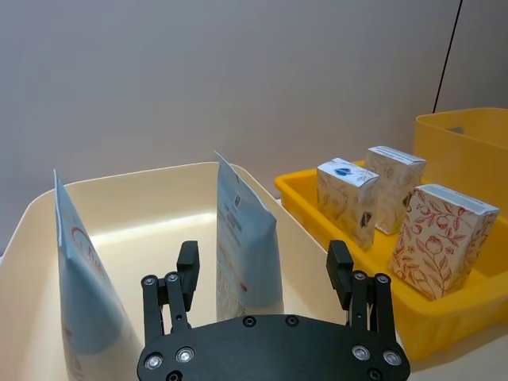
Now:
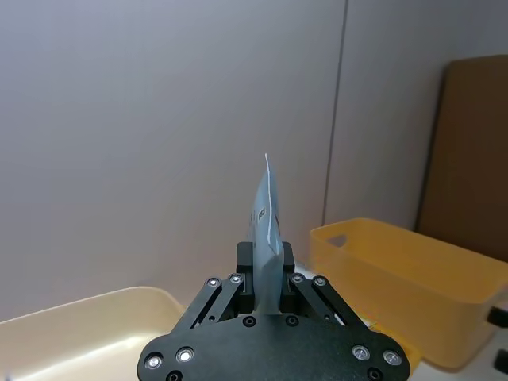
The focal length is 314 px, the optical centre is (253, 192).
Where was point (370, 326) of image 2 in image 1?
[486, 230]
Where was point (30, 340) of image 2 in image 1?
[111, 201]
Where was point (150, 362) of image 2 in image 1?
on the gripper
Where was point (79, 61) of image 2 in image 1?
out of view
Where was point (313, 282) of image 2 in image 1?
on the gripper
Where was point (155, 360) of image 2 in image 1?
on the gripper
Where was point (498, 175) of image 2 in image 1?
out of view
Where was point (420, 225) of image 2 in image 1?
out of view
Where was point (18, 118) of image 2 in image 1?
out of view
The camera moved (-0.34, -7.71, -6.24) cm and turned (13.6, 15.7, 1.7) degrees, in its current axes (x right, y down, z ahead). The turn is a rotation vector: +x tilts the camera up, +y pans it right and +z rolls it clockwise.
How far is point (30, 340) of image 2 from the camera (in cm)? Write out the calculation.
In image 1: (111, 201)
Lens distortion: small
Without the rotation = (111, 201) rotated by (-13.6, -15.7, -1.7) degrees = (-19, 294)
Shift in x = -19 - 30 = -49 px
Pixels from centre = -19 - 253 = -272 px
Depth = (focal length · move right - pixels from centre · move ahead) / shift = (314 · (-0.34) - (-272) · (-6.24)) / (-49) = (-106.76 - 1697.28) / (-49) = -1804.04 / (-49) = 36.8 cm
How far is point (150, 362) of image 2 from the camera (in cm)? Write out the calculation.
In image 1: it moves with the camera, so can't triangulate
Depth ≈ 11.2 cm
